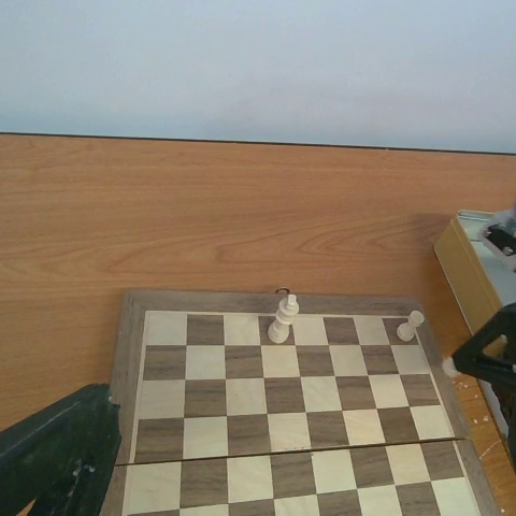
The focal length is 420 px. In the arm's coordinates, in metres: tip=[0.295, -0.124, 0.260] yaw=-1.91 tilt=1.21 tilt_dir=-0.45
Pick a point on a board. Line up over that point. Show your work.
Board: pixel (337, 419)
Where the gripper would land: below the image
Gap right in the image: about 0.082 m
Gap up in the image: about 0.097 m
Image right, in the arm's axes = (cos(yaw), sin(yaw)) = (cos(-1.91), sin(-1.91)) = (-0.333, -0.943)
Image up, in the arm's axes = (-sin(yaw), cos(yaw)) = (0.943, -0.333)
Move = gap right * image right + gap up * image up = 0.082 * (-0.333, -0.943) + 0.097 * (0.943, -0.333) = (0.064, -0.110) m
New position = tip + move = (0.295, -0.124) + (0.064, -0.110) = (0.359, -0.234) m
Length of the move = sqrt(0.064^2 + (-0.110)^2) = 0.127 m
Lined up before the move (within 0.02 m)? 0.127 >= 0.02, so no
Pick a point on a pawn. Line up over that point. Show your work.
Pawn: pixel (415, 319)
Where the gripper would land: below the image
Gap right in the image: about 0.151 m
Gap up in the image: about 0.185 m
Image right, in the arm's axes = (cos(yaw), sin(yaw)) = (cos(-1.91), sin(-1.91)) = (-0.333, -0.943)
Image up, in the arm's axes = (-sin(yaw), cos(yaw)) = (0.943, -0.333)
Move = gap right * image right + gap up * image up = 0.151 * (-0.333, -0.943) + 0.185 * (0.943, -0.333) = (0.124, -0.204) m
New position = tip + move = (0.295, -0.124) + (0.124, -0.204) = (0.419, -0.328) m
Length of the move = sqrt(0.124^2 + (-0.204)^2) = 0.239 m
Lined up before the move (within 0.02 m)? 0.239 >= 0.02, so no
